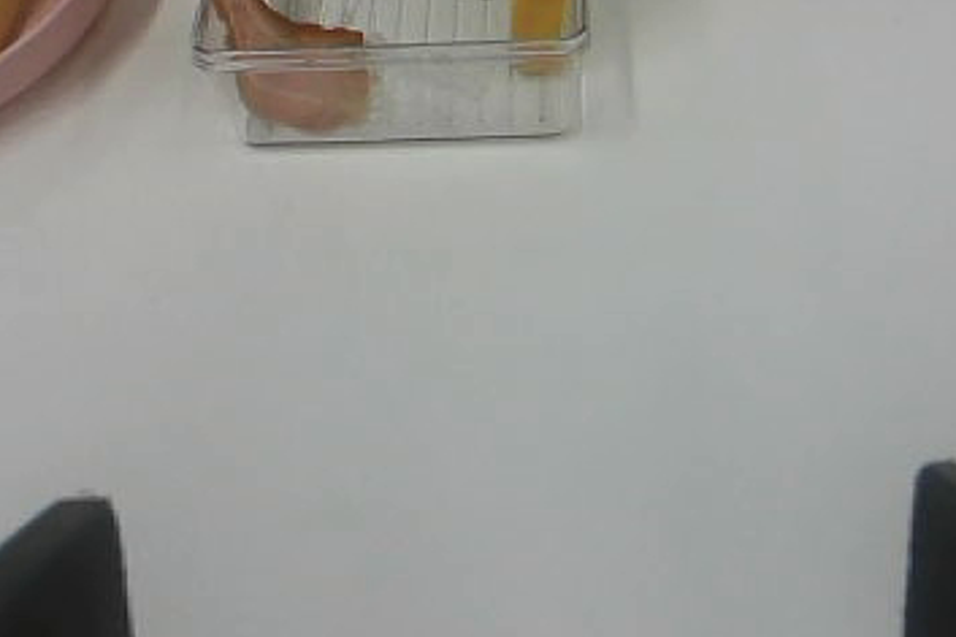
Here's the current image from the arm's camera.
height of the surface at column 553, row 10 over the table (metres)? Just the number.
0.036
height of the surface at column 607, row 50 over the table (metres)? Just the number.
0.000
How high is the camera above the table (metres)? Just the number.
0.348
